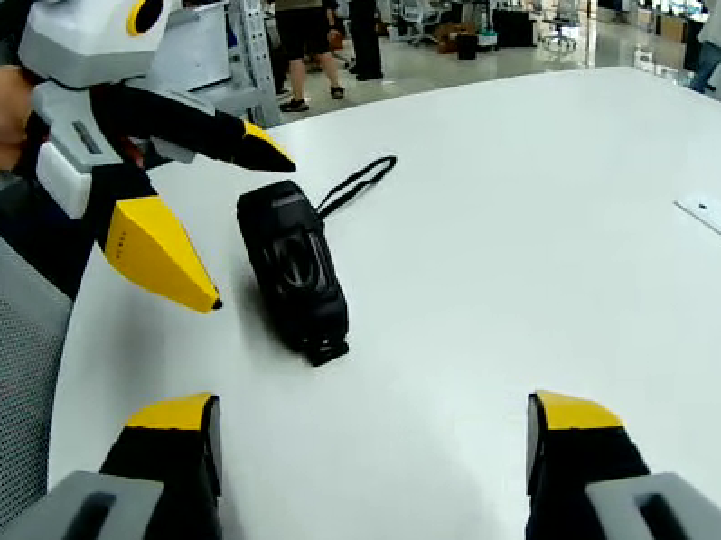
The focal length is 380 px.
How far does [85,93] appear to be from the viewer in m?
0.134

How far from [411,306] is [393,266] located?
0.043 meters

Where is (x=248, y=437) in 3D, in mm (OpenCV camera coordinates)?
(-62, 94, 191)

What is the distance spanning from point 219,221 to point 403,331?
0.225 meters

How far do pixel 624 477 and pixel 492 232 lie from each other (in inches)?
10.07

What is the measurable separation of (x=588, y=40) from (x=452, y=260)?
5542 millimetres

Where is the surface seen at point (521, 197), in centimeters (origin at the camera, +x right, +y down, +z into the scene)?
(14.9, -6.4, 32.7)

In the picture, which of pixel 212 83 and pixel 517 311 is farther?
pixel 212 83

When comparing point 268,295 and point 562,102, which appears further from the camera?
point 562,102

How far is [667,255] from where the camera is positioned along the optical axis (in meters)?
0.239

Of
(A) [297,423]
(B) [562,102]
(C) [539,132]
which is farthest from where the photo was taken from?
(B) [562,102]

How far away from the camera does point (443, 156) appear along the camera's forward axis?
0.404 metres

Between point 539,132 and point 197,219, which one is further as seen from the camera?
point 539,132

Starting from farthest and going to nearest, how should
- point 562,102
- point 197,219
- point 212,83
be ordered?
point 212,83
point 562,102
point 197,219

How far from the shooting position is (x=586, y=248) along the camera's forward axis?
0.264m

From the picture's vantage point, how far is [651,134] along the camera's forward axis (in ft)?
1.328

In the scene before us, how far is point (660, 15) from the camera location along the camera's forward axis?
332.4cm

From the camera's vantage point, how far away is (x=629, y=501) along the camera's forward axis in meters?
0.050

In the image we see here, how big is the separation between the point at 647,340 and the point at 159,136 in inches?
13.06

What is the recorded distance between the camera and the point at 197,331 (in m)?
0.255

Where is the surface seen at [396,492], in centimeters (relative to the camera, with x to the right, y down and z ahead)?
(1.6, 10.8, 16.2)

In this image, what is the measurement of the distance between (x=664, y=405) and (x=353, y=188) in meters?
0.316

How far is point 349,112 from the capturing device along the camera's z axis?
550 mm
